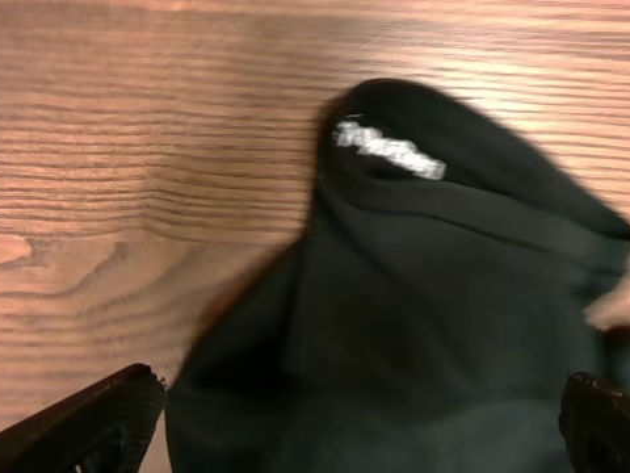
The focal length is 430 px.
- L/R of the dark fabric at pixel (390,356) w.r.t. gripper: right
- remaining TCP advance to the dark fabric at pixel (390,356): 0.074 m
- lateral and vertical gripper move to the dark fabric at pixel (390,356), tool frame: right 0.013 m / down 0.056 m
